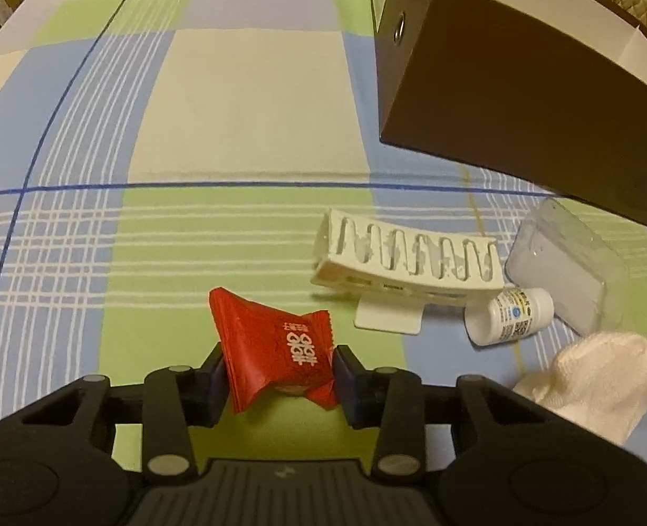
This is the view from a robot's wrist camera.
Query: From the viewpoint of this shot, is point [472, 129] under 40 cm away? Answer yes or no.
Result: Yes
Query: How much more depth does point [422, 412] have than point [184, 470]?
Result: by 2.4 cm
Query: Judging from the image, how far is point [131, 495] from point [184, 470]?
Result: I'd say 1.1 cm.
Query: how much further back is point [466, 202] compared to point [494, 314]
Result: Around 6.5 cm deeper.
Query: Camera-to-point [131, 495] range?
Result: Around 4.9 cm.
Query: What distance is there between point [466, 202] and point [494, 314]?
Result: 9.1 cm
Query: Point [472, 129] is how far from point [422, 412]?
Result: 20.0 cm or so.
